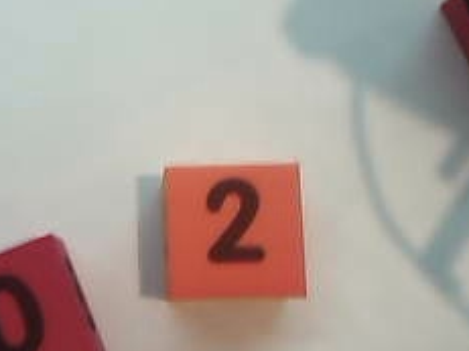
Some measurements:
Prompt: gripper aperture needed for the orange block seen at 234,222? I need it in centimeters. Roughly is fine.
Response: 5 cm

Prompt: Can you measure the pinkish-red block seen at 13,319 to the orange block seen at 234,222? I need it in centimeters. Roughly is fine.
Response: 9 cm

Prompt: Estimate the distance between the camera and the pinkish-red block seen at 13,319. I need it in centimeters. Roughly is fine.
Response: 33 cm

